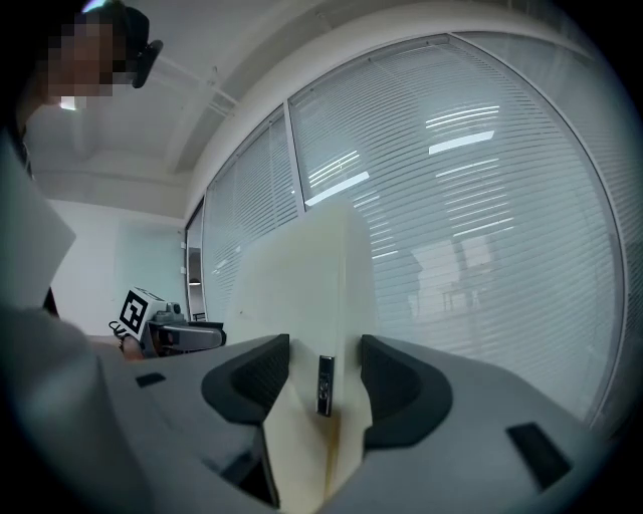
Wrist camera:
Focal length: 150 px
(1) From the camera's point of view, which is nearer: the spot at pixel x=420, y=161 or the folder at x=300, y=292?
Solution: The folder at x=300, y=292 is in front.
